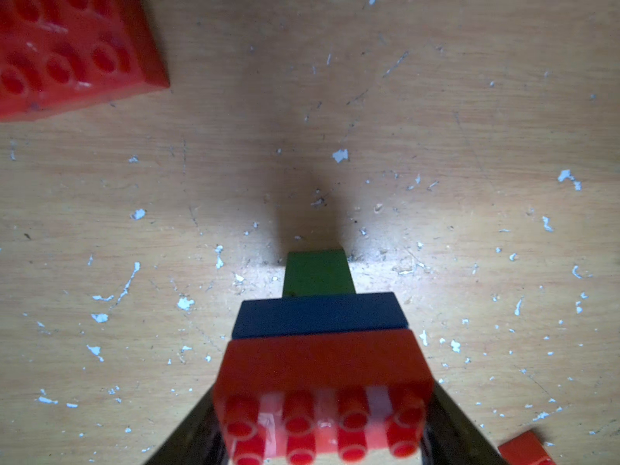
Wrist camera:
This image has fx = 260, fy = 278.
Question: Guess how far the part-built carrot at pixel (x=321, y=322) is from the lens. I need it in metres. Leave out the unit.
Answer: 0.085

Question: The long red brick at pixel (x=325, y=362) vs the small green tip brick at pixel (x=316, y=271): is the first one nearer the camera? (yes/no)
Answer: yes

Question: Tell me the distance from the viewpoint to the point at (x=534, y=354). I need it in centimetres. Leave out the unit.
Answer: 17.8

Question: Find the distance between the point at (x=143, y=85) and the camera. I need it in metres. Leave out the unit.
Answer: 0.099

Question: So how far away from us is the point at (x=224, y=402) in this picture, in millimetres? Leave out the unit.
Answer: 66

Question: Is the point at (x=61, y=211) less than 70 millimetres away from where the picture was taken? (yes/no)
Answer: no

